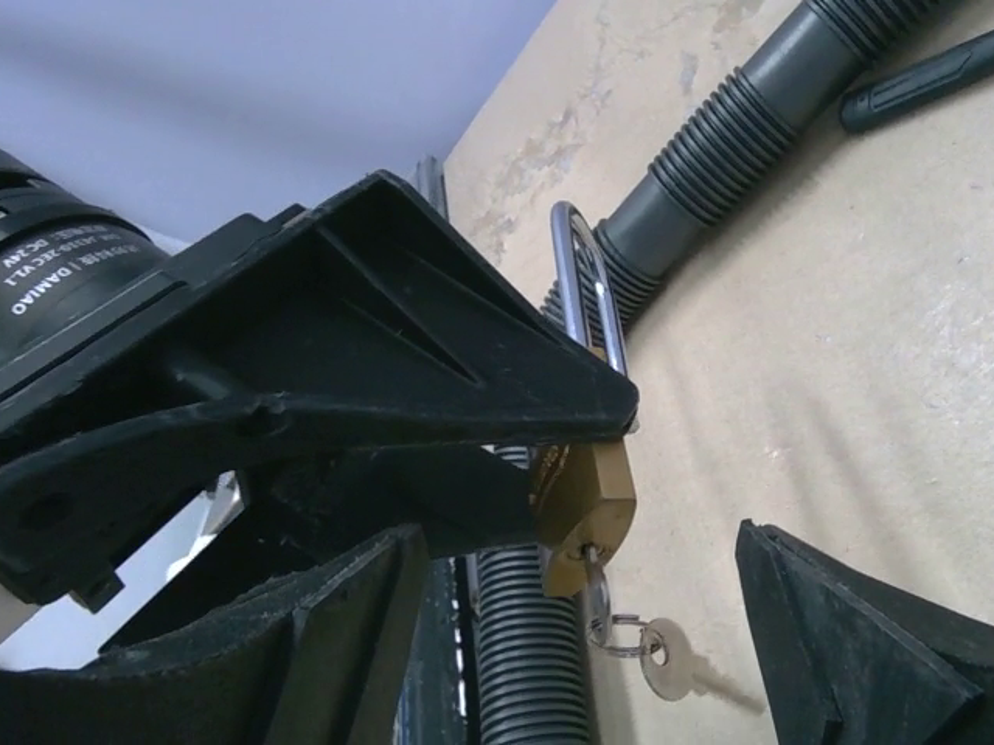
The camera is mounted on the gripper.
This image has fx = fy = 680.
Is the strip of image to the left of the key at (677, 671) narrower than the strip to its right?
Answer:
No
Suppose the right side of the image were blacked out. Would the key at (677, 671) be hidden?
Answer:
Yes
